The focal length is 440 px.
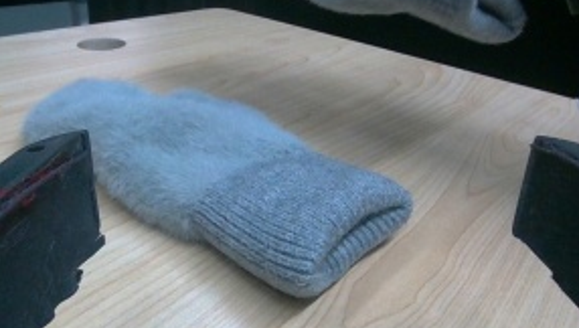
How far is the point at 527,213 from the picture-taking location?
3.71 inches

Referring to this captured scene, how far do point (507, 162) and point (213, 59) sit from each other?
28.2 centimetres

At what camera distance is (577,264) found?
8.3 centimetres

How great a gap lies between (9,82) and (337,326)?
0.332 meters

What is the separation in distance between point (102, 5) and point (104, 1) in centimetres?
1.8

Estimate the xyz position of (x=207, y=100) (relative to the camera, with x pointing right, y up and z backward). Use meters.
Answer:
(-0.052, 0.041, -0.276)

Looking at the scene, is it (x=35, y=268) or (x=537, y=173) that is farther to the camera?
(x=537, y=173)

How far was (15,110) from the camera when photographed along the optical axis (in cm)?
30.0

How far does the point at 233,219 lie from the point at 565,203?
0.120m

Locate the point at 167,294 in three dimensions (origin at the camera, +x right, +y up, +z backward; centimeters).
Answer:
(-4.8, -5.1, -17.2)

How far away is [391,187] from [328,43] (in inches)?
14.53

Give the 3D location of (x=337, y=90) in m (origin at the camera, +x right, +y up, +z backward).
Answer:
(0.041, 0.066, -0.388)

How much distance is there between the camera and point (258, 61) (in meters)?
0.445

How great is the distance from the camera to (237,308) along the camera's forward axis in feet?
0.559

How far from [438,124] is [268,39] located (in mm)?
259

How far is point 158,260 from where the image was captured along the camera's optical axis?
0.189 m

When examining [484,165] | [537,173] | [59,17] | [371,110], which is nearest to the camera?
[537,173]

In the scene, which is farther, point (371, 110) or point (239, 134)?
point (371, 110)

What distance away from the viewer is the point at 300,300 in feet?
0.579

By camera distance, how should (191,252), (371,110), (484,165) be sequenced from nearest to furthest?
(191,252) → (484,165) → (371,110)

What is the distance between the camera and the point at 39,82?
351 mm

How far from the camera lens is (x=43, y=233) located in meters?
0.072

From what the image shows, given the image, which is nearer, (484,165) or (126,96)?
(126,96)
